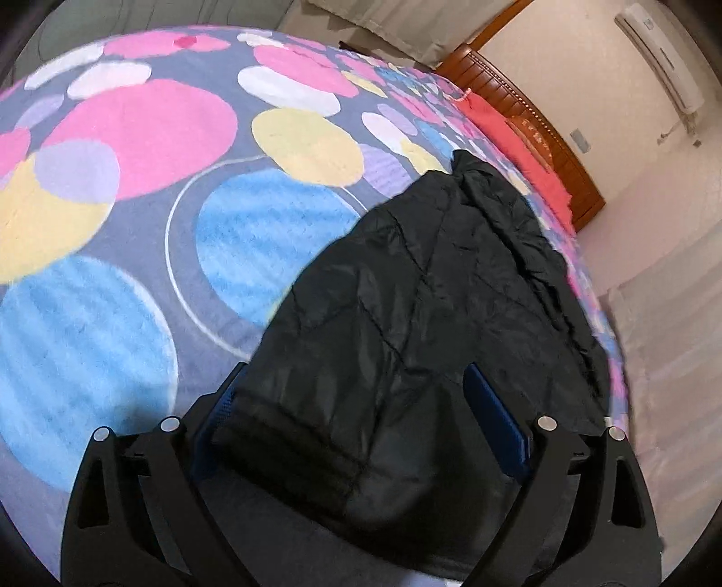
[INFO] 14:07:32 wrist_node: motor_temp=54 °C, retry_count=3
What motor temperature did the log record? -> 54 °C
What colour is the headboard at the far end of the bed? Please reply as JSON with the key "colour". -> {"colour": "brown"}
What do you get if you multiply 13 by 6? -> 78
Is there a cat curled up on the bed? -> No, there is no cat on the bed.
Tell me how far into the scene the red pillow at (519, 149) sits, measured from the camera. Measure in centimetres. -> 109.7 centimeters.
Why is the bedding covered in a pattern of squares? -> It's circles, not squares.
